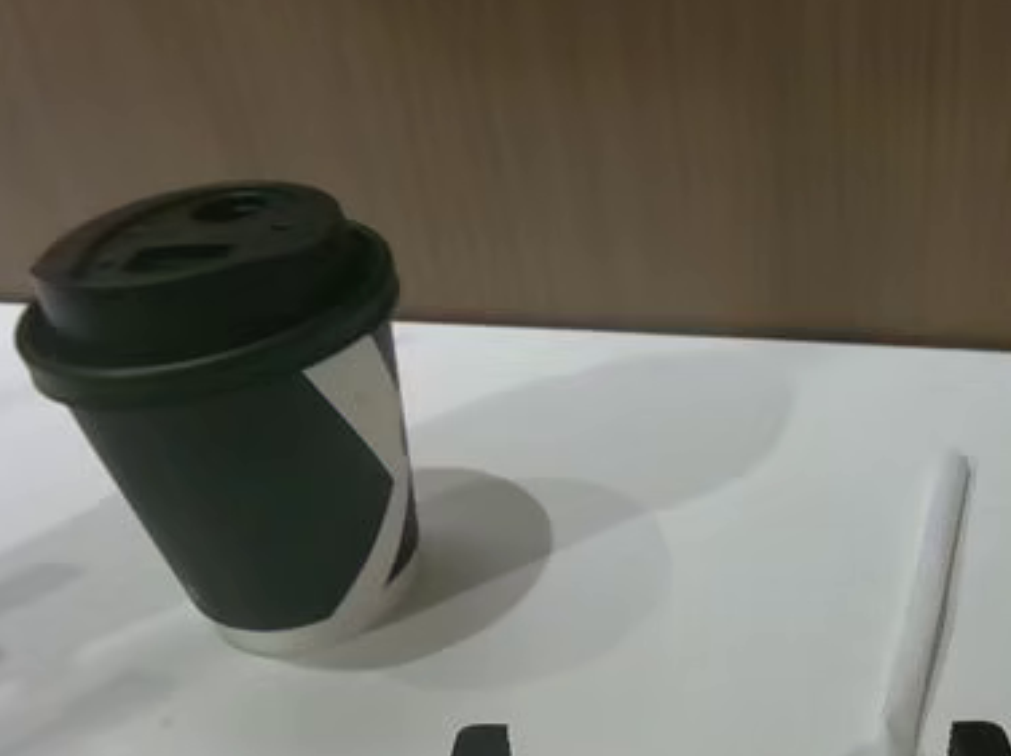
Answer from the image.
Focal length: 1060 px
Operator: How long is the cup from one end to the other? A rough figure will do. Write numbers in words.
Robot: twelve centimetres
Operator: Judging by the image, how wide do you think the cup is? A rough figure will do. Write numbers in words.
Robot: seven centimetres
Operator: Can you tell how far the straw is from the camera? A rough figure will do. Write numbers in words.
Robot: twenty-nine centimetres
